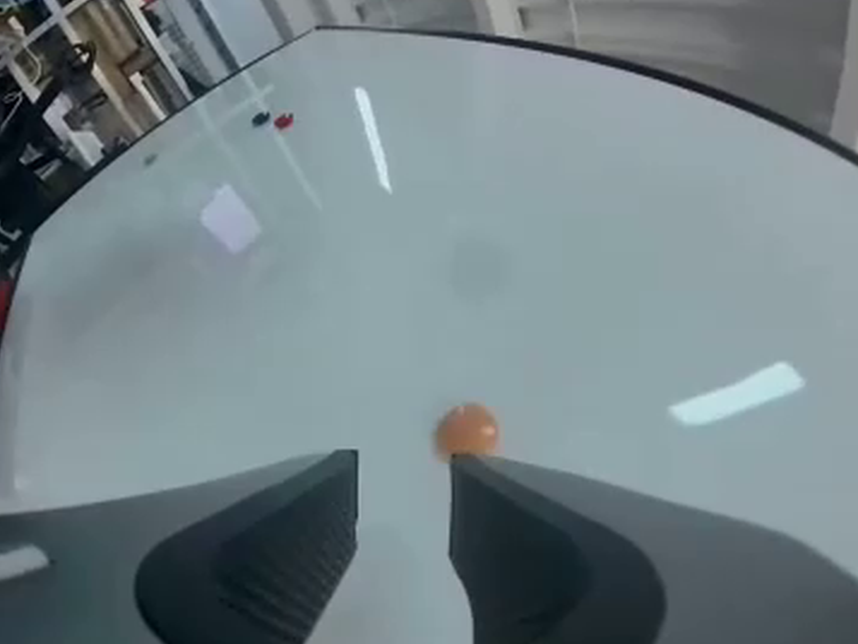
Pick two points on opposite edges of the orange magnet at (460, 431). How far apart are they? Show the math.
True span ~ 3.4 cm
Opposite edges: (436, 431), (498, 431)
Span in the image = 498 - 436 = 62 px
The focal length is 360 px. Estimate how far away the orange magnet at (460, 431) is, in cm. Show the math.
Depth = focal length * true span / span in the image = 360 * 3.4 / 62 = 19.7 cm
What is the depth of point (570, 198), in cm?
26.8
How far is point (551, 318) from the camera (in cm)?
21.6
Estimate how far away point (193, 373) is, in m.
0.262
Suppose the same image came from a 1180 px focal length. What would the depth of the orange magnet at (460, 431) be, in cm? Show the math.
Depth = focal length * true span / span in the image = 1180 * 3.4 / 62 = 64.7 cm
